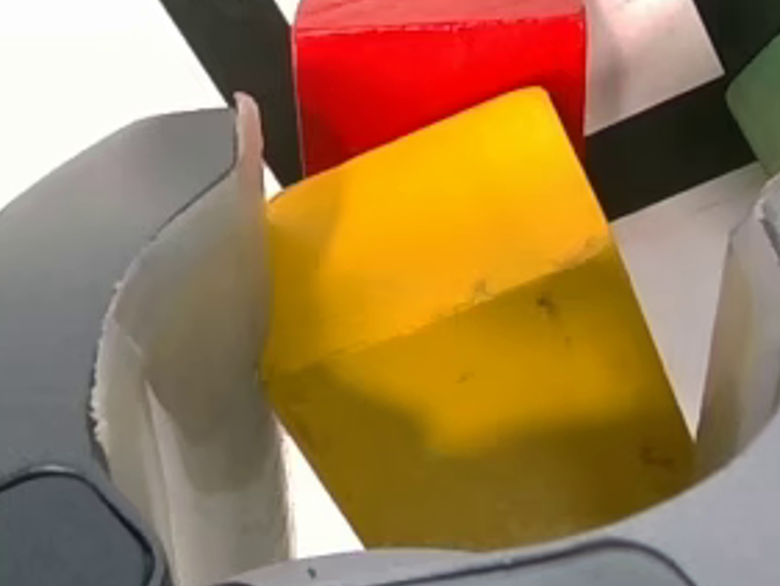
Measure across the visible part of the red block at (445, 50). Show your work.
True span ≈ 3.9 cm
Endpoints: (294, 63), (584, 39)
Apparent span = √((584 - 294)² + (63 - 39)²) = 291 px
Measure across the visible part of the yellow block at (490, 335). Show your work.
True span ≈ 3.8 cm
Endpoints: (281, 419), (629, 280)
Apparent span = √((629 - 281)² + (419 - 280)²) = 375 px
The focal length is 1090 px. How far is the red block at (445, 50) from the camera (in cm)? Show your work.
Depth = focal length × true span / apparent span = 1090 × 3.9 / 291 = 14.6 cm
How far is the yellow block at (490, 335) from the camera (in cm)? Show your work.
Depth = focal length × true span / apparent span = 1090 × 3.8 / 375 = 11.0 cm
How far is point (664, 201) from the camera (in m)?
0.198
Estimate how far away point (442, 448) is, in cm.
11.6
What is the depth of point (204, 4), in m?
0.191
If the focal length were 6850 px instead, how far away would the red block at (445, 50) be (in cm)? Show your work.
Depth = focal length × true span / apparent span = 6850 × 3.9 / 291 = 91.8 cm
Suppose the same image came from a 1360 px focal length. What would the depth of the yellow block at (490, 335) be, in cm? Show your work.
Depth = focal length × true span / apparent span = 1360 × 3.8 / 375 = 13.8 cm
